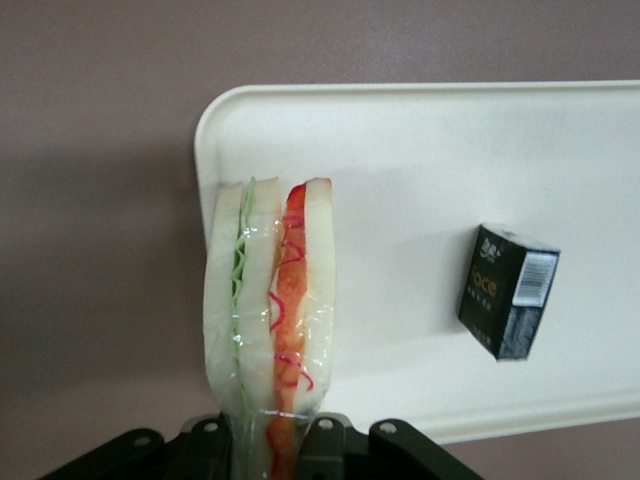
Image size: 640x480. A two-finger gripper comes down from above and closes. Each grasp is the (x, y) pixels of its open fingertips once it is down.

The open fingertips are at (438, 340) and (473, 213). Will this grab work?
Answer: No

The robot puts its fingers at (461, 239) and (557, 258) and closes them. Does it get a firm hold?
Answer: Yes

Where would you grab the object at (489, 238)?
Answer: [[475, 345], [519, 222]]

